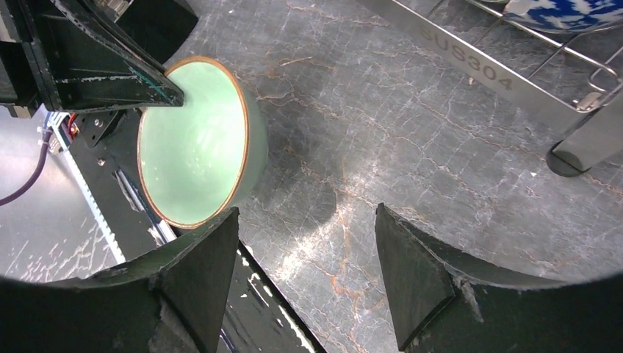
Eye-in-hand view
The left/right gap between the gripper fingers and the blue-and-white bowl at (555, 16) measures 11.6 centimeters right.
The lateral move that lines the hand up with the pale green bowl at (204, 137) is 8.6 centimeters left.
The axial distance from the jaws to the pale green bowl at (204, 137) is 11.0 centimeters.
